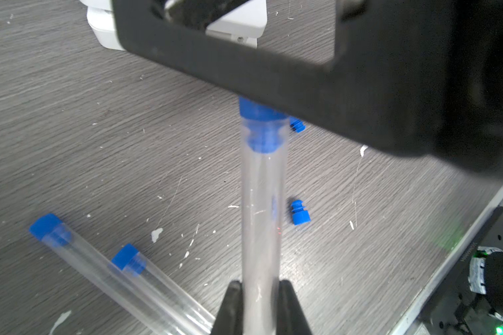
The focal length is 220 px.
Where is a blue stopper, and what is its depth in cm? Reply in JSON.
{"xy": [127, 257], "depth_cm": 16.1}
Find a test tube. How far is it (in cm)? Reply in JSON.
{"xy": [142, 301], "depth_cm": 16.5}
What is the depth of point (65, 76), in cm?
18.3
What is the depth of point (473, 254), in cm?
26.1
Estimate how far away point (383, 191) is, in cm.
25.7
